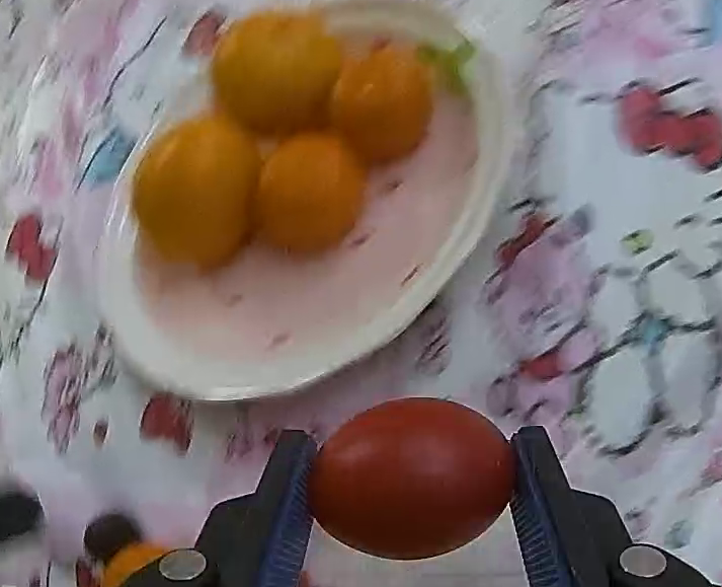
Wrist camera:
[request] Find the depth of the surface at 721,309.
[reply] Its depth is about 0.166m.
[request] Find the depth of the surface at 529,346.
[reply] Its depth is about 0.193m.
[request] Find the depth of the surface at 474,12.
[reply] Its depth is about 0.268m.
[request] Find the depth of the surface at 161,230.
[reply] Its depth is about 0.249m.
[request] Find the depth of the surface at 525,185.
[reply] Its depth is about 0.211m.
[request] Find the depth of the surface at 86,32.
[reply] Its depth is about 0.384m.
